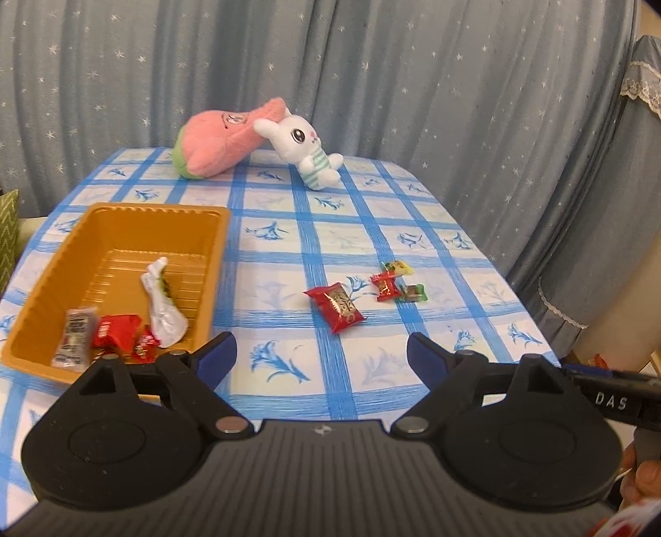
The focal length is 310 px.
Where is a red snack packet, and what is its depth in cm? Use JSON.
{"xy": [334, 302], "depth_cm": 34.6}
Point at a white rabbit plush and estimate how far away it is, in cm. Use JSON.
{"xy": [297, 144], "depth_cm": 53.3}
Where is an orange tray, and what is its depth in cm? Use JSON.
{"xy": [97, 267], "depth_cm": 34.1}
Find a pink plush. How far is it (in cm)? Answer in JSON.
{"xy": [214, 139], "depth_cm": 51.3}
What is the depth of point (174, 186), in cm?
54.3
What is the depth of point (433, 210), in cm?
64.0
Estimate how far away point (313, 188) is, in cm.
60.2
